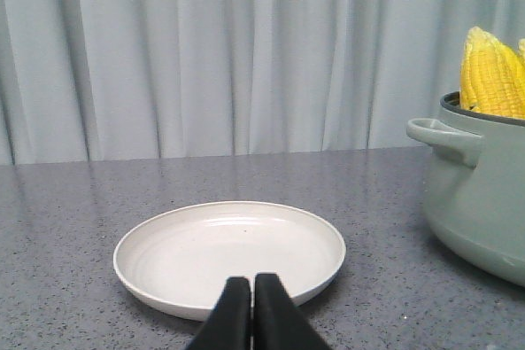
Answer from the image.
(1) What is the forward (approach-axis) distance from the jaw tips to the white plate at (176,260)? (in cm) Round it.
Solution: Approximately 25 cm
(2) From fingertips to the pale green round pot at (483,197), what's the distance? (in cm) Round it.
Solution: Approximately 28 cm
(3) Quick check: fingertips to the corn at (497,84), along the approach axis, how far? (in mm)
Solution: Approximately 290 mm
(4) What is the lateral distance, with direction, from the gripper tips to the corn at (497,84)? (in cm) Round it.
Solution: Right by 22 cm
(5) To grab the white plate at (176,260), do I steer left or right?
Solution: Left
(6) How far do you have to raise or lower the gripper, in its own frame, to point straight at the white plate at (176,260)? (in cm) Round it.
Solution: Down by 13 cm
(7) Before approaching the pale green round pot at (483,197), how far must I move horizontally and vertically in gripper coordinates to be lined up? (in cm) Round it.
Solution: Right by 18 cm, down by 5 cm
